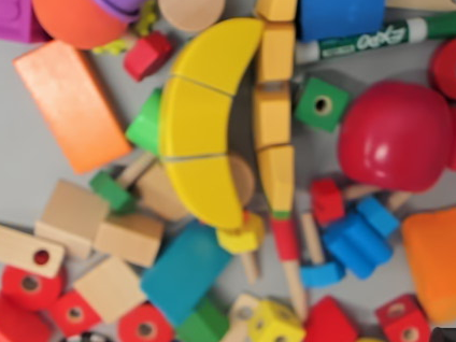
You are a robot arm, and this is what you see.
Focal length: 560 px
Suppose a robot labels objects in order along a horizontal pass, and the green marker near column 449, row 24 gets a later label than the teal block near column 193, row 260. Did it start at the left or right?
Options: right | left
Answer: left
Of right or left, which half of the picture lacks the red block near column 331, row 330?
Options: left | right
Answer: left
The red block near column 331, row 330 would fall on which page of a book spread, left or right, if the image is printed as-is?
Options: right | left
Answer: right
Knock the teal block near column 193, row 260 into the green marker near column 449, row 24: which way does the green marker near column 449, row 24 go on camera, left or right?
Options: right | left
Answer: right
